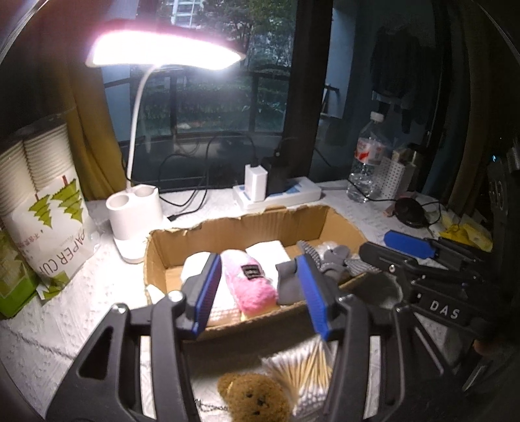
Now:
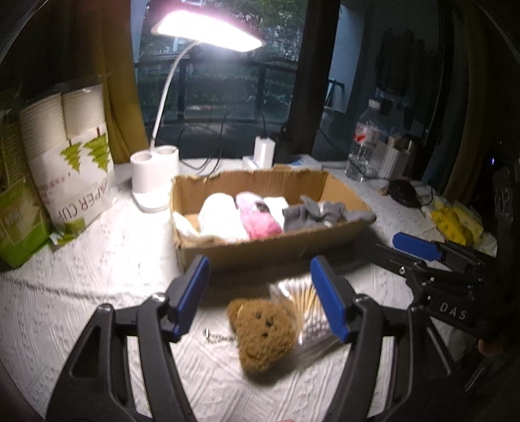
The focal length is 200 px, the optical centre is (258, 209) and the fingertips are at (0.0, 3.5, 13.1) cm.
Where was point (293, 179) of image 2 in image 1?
[289, 220]
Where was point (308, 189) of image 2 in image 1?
[306, 227]
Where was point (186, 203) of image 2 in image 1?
[167, 256]
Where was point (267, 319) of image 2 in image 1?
[258, 398]
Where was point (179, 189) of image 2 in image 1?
[157, 244]
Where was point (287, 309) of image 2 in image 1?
[281, 383]
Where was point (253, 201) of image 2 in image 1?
[239, 265]
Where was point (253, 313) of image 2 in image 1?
[244, 392]
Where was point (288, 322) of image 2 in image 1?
[282, 398]
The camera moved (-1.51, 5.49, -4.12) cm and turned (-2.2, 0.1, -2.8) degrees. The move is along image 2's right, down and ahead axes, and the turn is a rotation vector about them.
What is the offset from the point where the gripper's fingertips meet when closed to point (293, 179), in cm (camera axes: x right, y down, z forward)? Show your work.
Same point in image 1: (289, 220)
Lens distortion: small
Without the rotation = (289, 220) rotated by (2.2, -0.1, 2.8) degrees = (288, 214)
Shift in y = 214 - 179 = 35 px
Pixels from centre = 214 - 209 = 5 px
Depth = (focal length * move down - pixels from centre * move ahead) / shift = (200 * 5.49 - 5 * (-4.12)) / 35 = (1098 - (-20.6)) / 35 = 1118.6 / 35 = 32.0 cm
Right of the camera: about 5.8 cm
Down from the camera: about -4.8 cm
From the fingertips = (right, down, depth) - fingertips = (5.8, -4.8, 32.0) - (0.0, 3.5, 13.1) = (5.8, -8.3, 18.9) cm
Would closing now pinch that exact spot? no
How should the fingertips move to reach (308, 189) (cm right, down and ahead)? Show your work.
Same point in image 1: (306, 227)
Lens distortion: small
Without the rotation = (306, 227) rotated by (2.2, -0.1, 2.8) degrees = (305, 222)
Shift in y = 222 - 189 = 33 px
Pixels from centre = 222 - 209 = 13 px
Depth = (focal length * move down - pixels from centre * move ahead) / shift = (200 * 5.49 - 13 * (-4.12)) / 33 = (1098 - (-53.56)) / 33 = 1151.56 / 33 = 34.9 cm
Right of the camera: about 8.9 cm
Down from the camera: about -3.6 cm
From the fingertips = (right, down, depth) - fingertips = (8.9, -3.6, 34.9) - (0.0, 3.5, 13.1) = (8.9, -7.1, 21.8) cm
Would closing now pinch that exact spot? no
